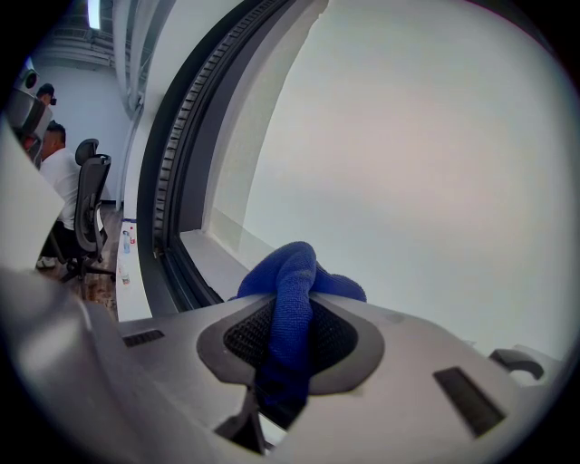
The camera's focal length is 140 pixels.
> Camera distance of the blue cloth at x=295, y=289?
9.4 cm
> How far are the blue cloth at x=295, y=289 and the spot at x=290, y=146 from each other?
13.2 cm
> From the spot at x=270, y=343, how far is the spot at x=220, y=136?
25.6 cm
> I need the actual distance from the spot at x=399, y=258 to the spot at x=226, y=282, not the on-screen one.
16.3 cm
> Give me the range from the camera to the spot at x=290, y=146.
12.7 cm
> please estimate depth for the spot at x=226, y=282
13.5 cm
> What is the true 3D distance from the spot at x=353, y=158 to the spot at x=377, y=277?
9.6 cm
